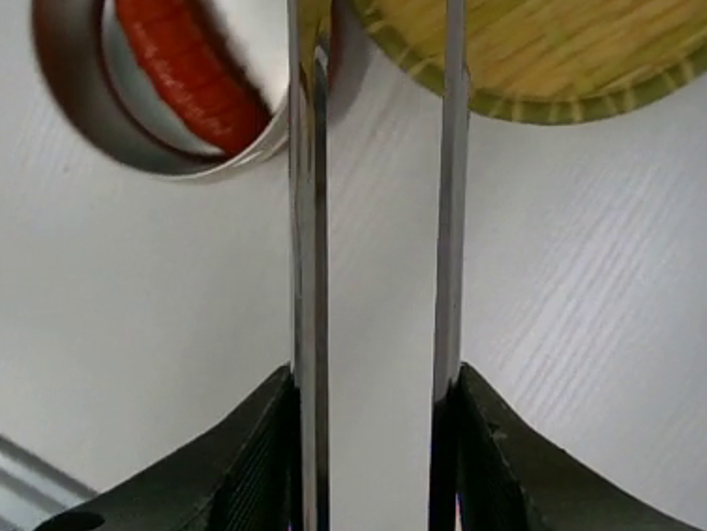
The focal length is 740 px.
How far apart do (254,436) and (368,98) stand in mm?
235

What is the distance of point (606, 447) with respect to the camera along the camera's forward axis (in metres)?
0.330

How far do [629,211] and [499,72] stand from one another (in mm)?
80

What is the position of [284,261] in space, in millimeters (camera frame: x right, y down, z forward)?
(-32, -2, 344)

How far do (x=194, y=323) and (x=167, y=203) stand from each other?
0.195 ft

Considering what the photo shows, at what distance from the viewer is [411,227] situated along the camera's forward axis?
1.069 feet

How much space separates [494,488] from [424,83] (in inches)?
8.74

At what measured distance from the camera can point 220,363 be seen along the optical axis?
0.365m

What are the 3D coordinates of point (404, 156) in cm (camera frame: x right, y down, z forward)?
(2.2, -4.7, 31.9)

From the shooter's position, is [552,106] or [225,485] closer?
[225,485]

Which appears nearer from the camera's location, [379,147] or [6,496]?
[379,147]

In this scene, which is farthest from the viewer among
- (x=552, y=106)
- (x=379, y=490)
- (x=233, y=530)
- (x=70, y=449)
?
(x=70, y=449)

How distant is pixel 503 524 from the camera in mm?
82

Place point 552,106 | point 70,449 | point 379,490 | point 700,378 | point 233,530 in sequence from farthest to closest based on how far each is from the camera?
point 70,449 > point 379,490 > point 700,378 > point 552,106 > point 233,530

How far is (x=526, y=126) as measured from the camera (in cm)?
30.4

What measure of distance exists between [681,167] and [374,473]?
0.201 metres

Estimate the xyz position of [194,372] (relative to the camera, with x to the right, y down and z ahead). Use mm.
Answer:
(-79, 53, 370)

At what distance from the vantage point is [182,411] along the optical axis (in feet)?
1.236

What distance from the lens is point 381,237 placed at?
1.083 ft

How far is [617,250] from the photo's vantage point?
308mm

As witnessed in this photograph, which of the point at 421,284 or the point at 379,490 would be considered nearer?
the point at 421,284

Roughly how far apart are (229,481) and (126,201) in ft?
0.945

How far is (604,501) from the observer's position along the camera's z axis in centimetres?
8.0
